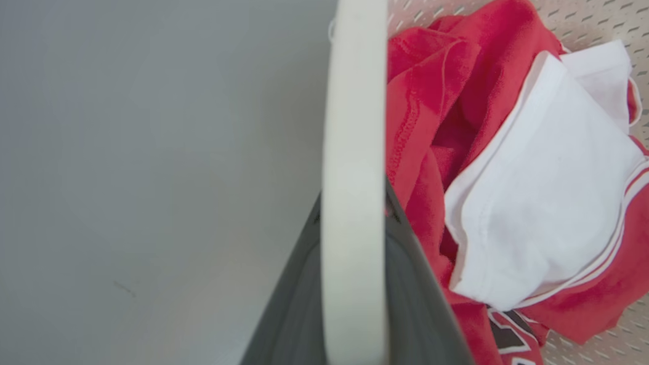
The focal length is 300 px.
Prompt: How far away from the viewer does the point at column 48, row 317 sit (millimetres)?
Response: The point at column 48, row 317 appears at a camera distance of 176 millimetres.

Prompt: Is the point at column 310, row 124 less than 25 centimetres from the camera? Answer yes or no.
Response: yes

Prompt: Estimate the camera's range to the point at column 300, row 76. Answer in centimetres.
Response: The point at column 300, row 76 sits 19.0 centimetres from the camera.

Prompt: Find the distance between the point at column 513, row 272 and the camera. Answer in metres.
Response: The point at column 513, row 272 lies at roughly 0.127 metres from the camera.

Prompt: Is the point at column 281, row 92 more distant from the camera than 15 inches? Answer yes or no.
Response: no

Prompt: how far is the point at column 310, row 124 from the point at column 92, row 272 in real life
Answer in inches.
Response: distance from the point at column 92, row 272 to the point at column 310, row 124 is roughly 6.0 inches

